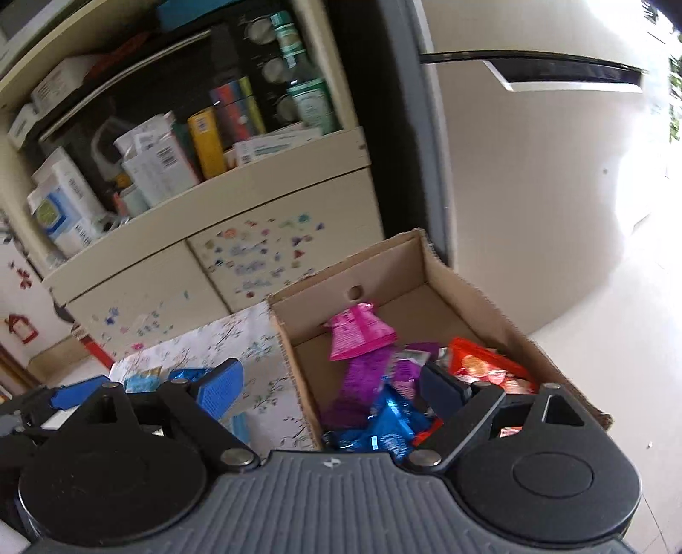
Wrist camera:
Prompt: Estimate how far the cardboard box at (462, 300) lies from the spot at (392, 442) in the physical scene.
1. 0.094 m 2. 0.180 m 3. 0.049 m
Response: 2

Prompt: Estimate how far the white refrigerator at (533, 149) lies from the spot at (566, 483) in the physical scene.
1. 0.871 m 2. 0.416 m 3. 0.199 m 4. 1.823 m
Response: 2

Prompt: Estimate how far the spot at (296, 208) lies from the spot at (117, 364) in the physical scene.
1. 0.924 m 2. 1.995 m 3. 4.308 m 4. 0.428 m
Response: 4

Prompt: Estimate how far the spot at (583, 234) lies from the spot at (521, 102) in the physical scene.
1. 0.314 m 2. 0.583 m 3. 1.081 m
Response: 1

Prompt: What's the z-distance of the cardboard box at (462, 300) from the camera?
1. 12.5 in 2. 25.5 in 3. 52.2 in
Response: 1

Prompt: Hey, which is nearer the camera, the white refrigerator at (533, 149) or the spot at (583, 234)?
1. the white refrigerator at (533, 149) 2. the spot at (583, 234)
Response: 1

